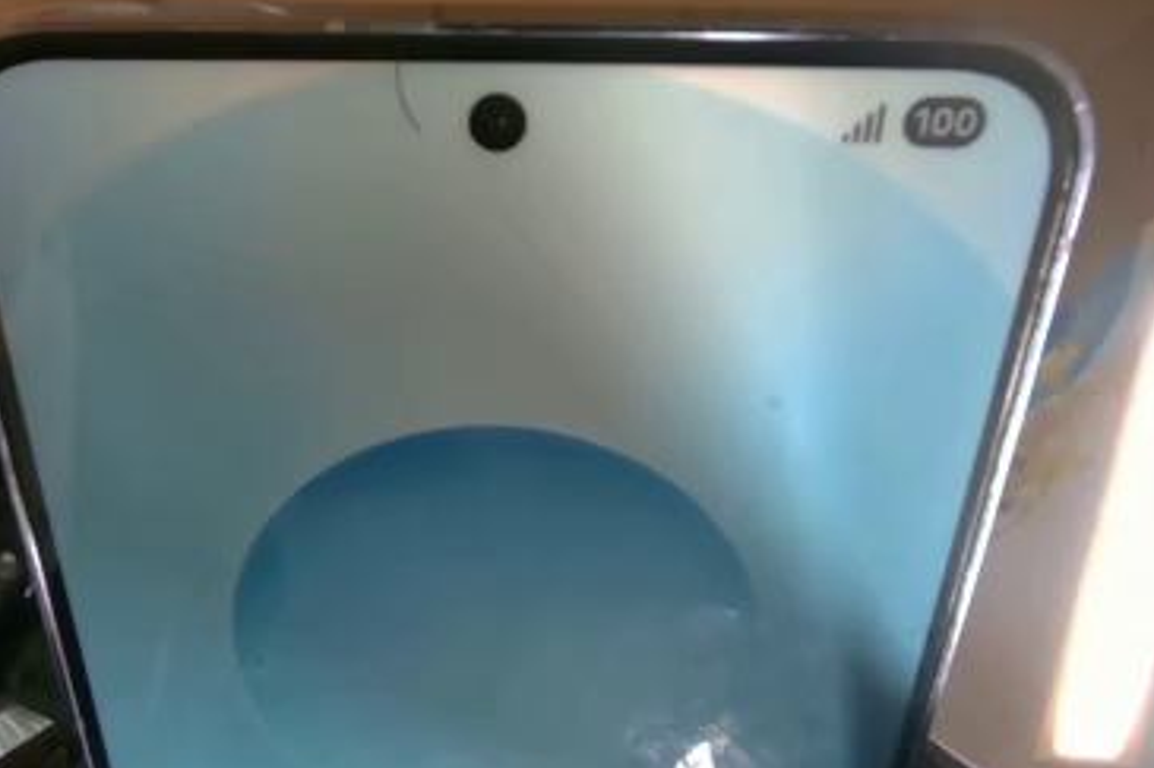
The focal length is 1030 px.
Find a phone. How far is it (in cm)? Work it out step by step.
Location: (513, 327)
Edges: (17, 496), (994, 496)
Span in the image = 994 - 17 = 977 px
True span ≈ 7.2 cm
Distance from the camera = focal length · true span / span in the image = 1030 · 7.2 / 977 = 7.6 cm
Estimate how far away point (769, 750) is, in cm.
8.5
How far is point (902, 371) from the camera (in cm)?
6.9
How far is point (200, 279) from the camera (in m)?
0.069
